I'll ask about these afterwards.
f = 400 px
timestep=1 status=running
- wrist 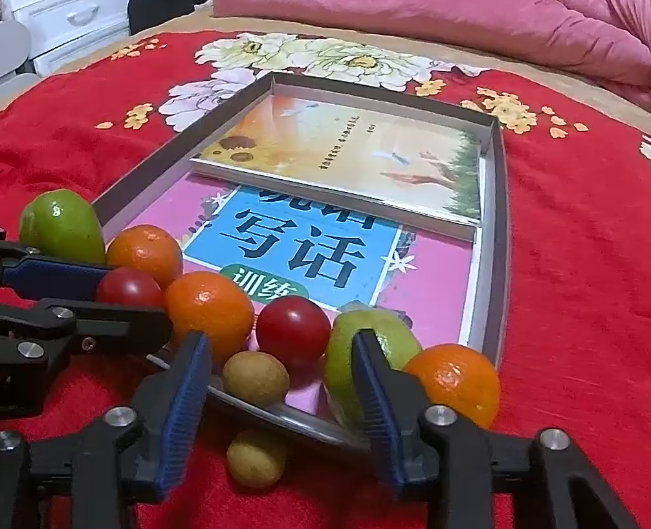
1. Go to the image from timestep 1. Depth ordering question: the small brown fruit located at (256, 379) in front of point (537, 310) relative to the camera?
Yes
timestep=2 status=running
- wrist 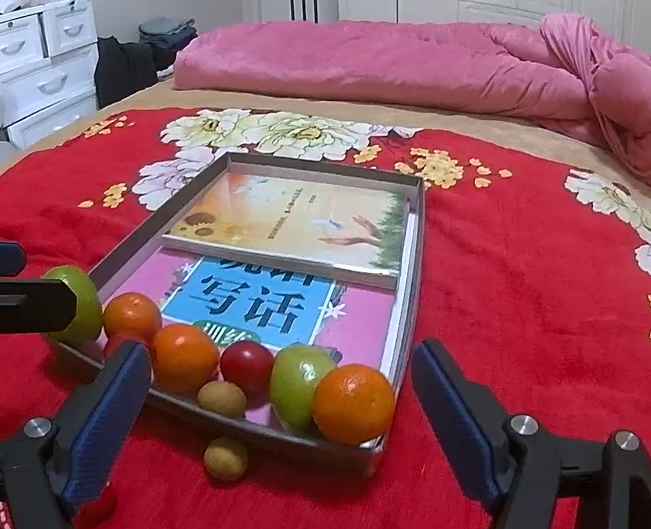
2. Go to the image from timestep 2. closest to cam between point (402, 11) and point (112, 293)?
point (112, 293)
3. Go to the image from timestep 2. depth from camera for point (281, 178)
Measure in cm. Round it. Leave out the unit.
42
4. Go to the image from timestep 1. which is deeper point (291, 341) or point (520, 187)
point (520, 187)
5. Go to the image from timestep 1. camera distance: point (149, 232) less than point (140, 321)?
No
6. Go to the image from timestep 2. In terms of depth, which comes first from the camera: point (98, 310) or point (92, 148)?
point (98, 310)
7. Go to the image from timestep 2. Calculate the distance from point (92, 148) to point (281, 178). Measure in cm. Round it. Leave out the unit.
32
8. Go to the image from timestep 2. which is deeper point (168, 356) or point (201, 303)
point (201, 303)
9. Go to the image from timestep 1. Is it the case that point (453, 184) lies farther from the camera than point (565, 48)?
No
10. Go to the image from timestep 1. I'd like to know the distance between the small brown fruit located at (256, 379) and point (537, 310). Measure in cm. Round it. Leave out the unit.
15
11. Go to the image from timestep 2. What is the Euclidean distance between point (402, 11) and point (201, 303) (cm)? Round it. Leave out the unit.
260
